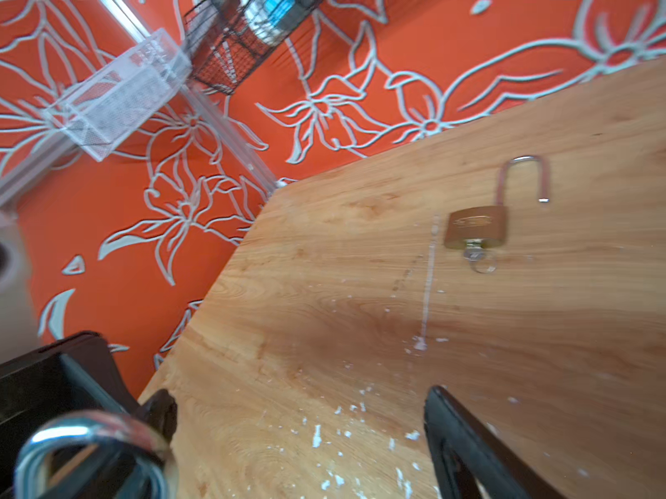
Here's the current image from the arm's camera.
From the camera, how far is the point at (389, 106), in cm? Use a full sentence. The distance from the camera to the point at (389, 106) comes out to 54.5 centimeters.
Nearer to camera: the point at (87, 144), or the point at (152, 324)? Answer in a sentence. The point at (87, 144) and the point at (152, 324) differ in depth, and the closer of them is the point at (87, 144).
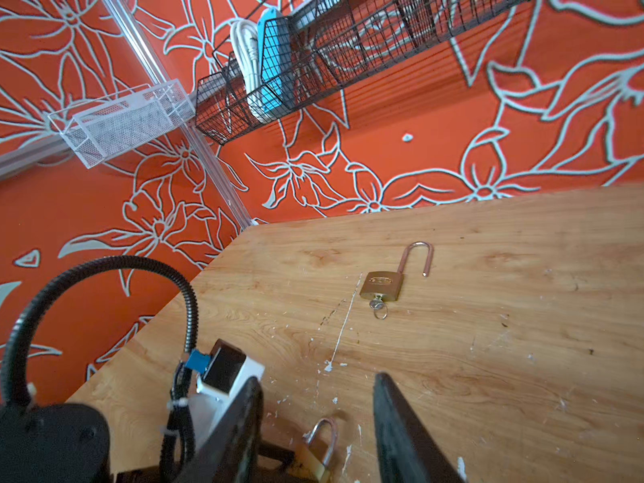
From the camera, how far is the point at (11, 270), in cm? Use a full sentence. The distance from the camera to the point at (11, 270) comes out to 55.1 centimeters.
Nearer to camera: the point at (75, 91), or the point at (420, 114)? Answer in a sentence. The point at (75, 91) and the point at (420, 114) differ in depth, and the closer of them is the point at (420, 114).
